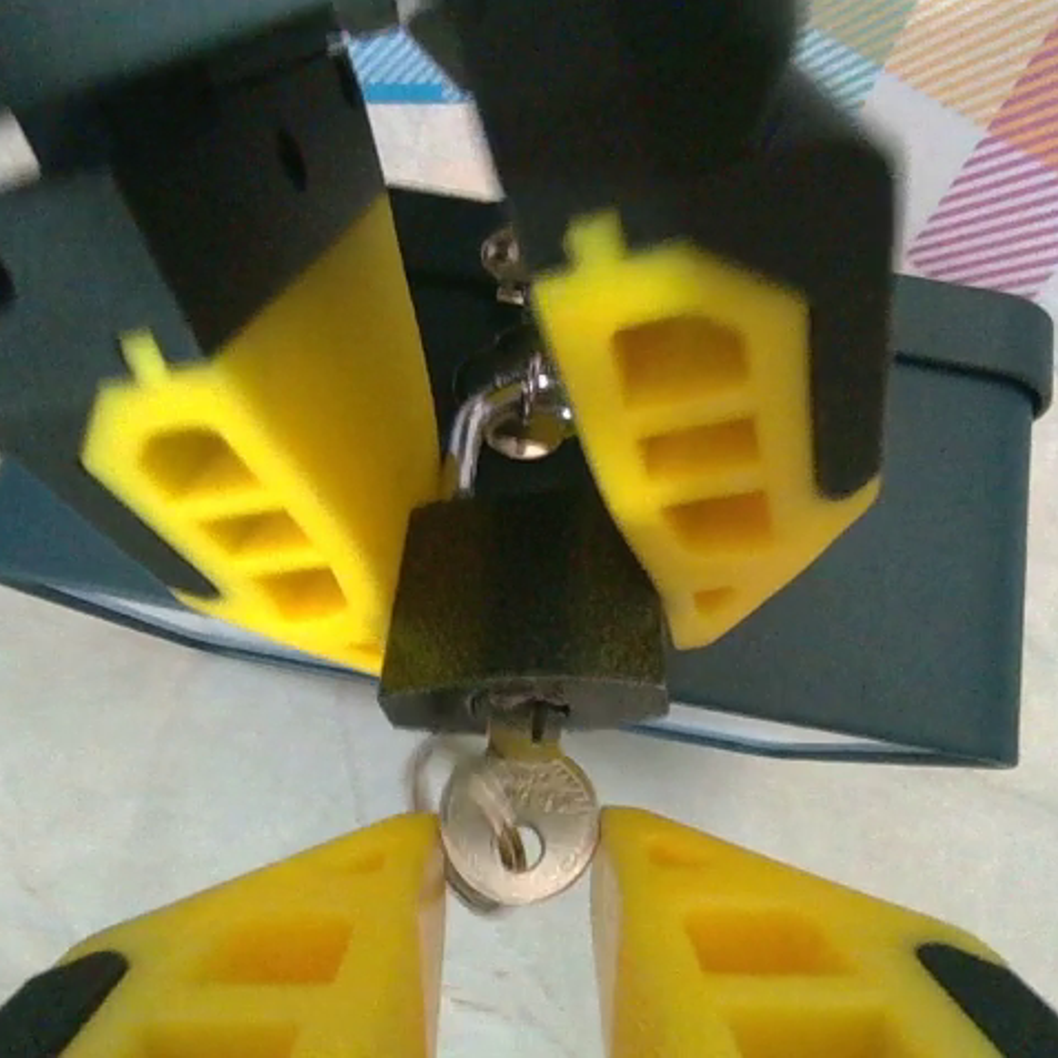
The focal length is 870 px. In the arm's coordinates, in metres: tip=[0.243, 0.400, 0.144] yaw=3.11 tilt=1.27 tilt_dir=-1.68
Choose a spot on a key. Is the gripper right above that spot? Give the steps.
Key: at (517, 835)
Where the gripper would land: (516, 857)
Gap right in the image ≈ 0.000 m
Gap up in the image ≈ 0.002 m
Image right, in the arm's axes = (cos(yaw), sin(yaw)) = (cos(3.11), sin(3.11)) = (-1.000, 0.032)
Image up, in the arm's axes = (-sin(yaw), cos(yaw)) = (-0.032, -1.000)
Move = gap right × image right + gap up × image up = 0.000 × (-1.000, 0.032) + 0.002 × (-0.032, -1.000) = (0.000, -0.002) m
Goal = tip + move = (0.243, 0.400) + (0.000, -0.002) = (0.243, 0.398) m
Distance to move = √(0.000² + (-0.002)²) = 0.002 m
Lined up (within 0.02 m)? 0.002 < 0.02, so yes
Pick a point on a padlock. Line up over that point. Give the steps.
Padlock: at (526, 628)
Where the gripper would land: (516, 857)
Gap right in the image ≈ -0.003 m
Gap up in the image ≈ 0.018 m
Image right, in the arm's axes = (cos(yaw), sin(yaw)) = (cos(3.11), sin(3.11)) = (-1.000, 0.032)
Image up, in the arm's axes = (-sin(yaw), cos(yaw)) = (-0.032, -1.000)
Move = gap right × image right + gap up × image up = -0.003 × (-1.000, 0.032) + 0.018 × (-0.032, -1.000) = (0.002, -0.018) m
Goal = tip + move = (0.243, 0.400) + (0.002, -0.018) = (0.245, 0.382) m
Distance to move = √(0.002² + (-0.018)²) = 0.018 m
Lined up to begin with (within 0.02 m)? 0.018 < 0.02, so yes
